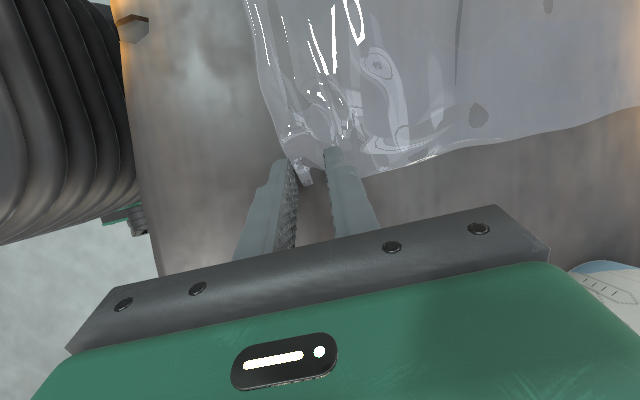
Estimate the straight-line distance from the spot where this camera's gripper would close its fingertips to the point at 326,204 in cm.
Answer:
2.6

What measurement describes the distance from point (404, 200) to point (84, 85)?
1.107ft

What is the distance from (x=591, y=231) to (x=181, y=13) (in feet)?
0.991

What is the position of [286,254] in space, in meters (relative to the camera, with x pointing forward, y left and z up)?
(0.076, 0.009, -0.015)

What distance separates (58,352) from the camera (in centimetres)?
109.8

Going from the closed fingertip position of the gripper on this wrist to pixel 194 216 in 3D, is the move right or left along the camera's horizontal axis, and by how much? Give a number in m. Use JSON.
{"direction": "left", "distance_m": 0.082}

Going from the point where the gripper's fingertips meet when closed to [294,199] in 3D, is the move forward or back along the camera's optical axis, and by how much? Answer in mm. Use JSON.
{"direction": "back", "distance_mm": 23}

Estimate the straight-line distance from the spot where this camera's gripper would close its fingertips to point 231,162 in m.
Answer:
0.054

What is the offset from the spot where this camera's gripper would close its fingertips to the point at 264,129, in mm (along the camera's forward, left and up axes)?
(2, 30, 27)

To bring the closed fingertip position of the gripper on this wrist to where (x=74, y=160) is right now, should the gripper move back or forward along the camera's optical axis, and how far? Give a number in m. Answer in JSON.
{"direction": "forward", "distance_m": 0.085}

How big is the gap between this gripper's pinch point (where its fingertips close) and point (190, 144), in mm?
83

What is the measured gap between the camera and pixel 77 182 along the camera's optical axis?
275 millimetres

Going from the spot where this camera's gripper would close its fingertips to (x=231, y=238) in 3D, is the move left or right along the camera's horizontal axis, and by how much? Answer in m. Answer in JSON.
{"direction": "left", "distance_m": 0.056}

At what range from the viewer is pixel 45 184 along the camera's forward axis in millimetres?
243

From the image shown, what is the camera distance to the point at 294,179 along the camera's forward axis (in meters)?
0.179

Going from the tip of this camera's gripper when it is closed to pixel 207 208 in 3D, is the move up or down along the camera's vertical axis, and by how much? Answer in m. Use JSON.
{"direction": "down", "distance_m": 0.026}

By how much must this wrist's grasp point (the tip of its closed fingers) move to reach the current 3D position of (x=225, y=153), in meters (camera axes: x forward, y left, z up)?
(0.006, 0.057, 0.012)

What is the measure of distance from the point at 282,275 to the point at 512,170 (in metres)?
0.181

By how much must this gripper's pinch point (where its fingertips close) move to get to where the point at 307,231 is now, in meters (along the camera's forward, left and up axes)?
(0.012, 0.002, -0.042)

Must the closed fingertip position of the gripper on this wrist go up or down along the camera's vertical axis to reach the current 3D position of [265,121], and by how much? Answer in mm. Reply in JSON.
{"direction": "up", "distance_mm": 32}
